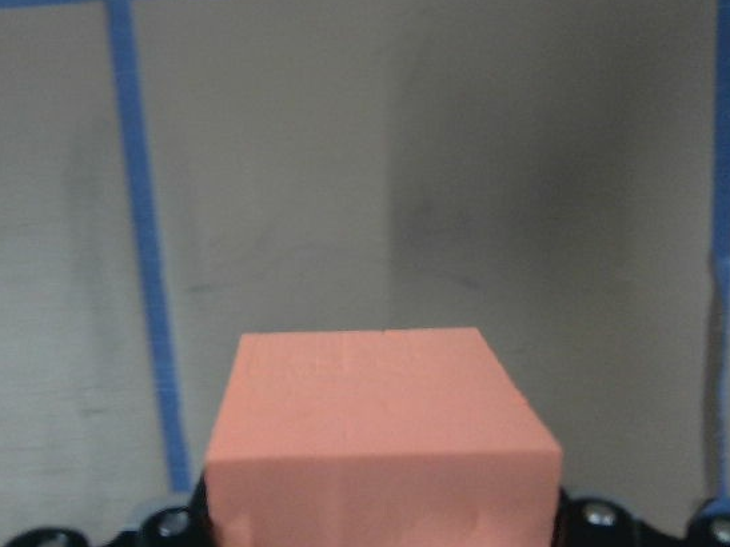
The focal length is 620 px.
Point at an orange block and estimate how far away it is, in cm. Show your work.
Pixel: (391, 438)
Edges: (212, 438), (553, 438)
Apparent size = 553 - 212 = 341 px
Physical size ~ 6.0 cm
Distance = focal length * physical size / apparent size = 620 * 6.0 / 341 = 10.9 cm
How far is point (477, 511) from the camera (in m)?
0.111
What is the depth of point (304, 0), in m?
0.235
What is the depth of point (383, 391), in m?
0.124
